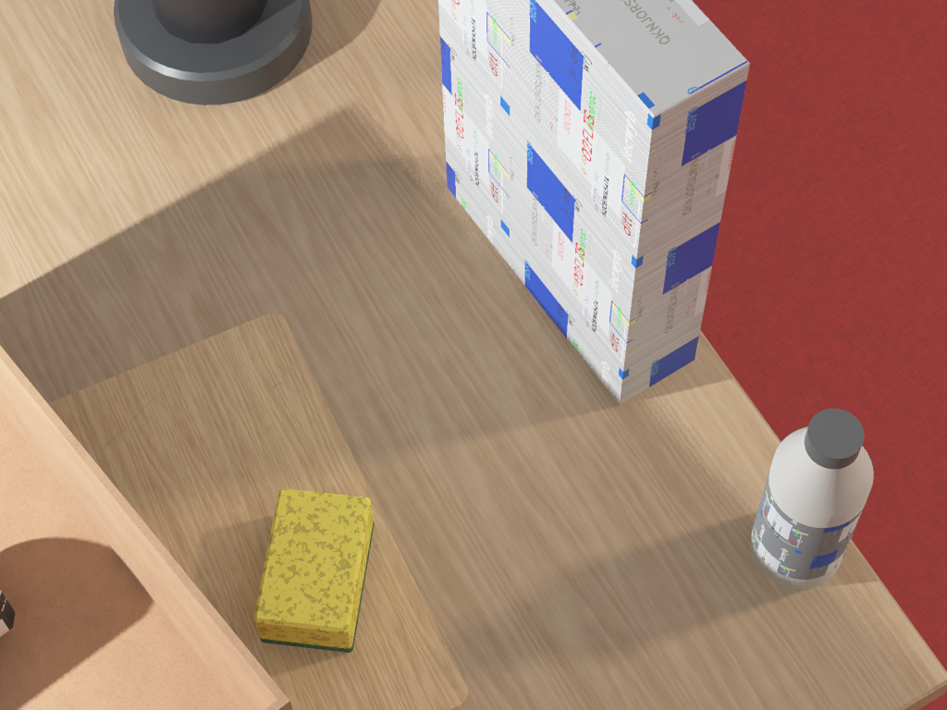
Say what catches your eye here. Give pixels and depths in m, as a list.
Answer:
- sponge (314, 570): 1.083 m
- bottle (812, 501): 1.017 m

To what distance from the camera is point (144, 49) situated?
4.175 ft

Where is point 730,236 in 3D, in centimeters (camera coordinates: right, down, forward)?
(29.0, -13.4, 210.1)

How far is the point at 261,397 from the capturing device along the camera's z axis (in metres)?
1.180

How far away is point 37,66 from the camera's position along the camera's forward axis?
131.1 centimetres

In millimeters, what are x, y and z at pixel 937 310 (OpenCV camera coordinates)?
(511, -49, 2051)

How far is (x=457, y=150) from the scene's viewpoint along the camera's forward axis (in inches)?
47.09

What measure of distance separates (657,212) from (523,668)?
0.287 m

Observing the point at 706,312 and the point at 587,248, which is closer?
the point at 587,248

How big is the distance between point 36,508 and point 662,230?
0.425 m

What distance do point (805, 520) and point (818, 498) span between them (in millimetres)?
21

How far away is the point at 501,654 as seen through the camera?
1096 millimetres

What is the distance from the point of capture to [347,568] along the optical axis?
1.084 meters

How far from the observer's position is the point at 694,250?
3.471 ft

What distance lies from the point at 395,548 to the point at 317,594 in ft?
0.233

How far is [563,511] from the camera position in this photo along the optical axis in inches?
44.88

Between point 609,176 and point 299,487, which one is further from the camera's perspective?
point 299,487

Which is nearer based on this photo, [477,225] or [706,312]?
[477,225]
